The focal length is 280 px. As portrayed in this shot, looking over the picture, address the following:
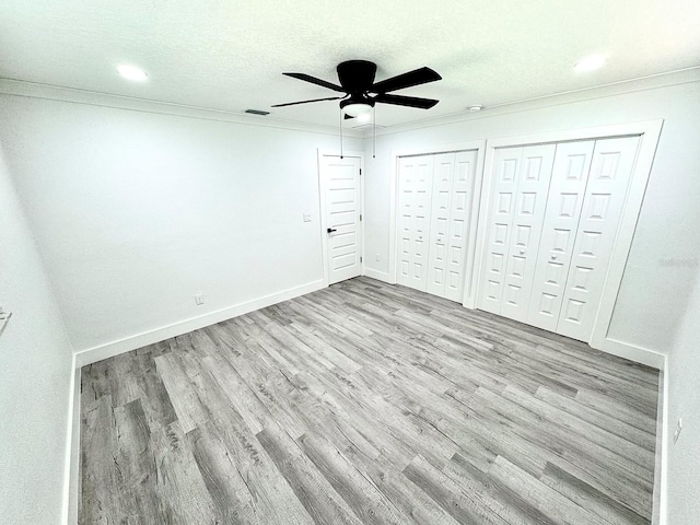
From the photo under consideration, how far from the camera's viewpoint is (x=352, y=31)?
4.83 ft

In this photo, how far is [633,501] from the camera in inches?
58.4

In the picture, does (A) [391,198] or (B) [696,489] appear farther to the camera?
(A) [391,198]

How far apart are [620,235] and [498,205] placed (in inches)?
44.6

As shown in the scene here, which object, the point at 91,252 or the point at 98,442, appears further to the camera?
the point at 91,252

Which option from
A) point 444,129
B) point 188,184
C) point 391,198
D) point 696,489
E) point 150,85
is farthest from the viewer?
point 391,198

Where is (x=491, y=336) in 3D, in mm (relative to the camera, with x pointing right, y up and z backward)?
(1567, -817, -3066)

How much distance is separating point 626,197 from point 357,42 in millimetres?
2685

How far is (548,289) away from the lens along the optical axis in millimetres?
3078

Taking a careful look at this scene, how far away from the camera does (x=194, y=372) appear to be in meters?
2.56

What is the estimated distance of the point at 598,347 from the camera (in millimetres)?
2805

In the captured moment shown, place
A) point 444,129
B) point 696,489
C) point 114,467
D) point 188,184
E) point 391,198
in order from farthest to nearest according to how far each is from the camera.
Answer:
point 391,198
point 444,129
point 188,184
point 114,467
point 696,489

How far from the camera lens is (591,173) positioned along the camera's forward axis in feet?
8.73

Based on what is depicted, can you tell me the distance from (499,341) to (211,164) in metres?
3.71

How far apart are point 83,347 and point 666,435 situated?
15.2ft

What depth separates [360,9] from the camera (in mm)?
1290

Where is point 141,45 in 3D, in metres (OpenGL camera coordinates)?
(-1.19, 1.24, -1.59)

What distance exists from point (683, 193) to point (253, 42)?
3382mm

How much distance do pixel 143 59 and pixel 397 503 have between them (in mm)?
3053

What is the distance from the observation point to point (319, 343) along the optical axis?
299 cm

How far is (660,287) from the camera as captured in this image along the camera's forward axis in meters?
2.43

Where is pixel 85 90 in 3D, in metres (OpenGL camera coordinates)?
(-2.20, 1.43, -2.31)

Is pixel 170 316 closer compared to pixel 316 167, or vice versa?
pixel 170 316
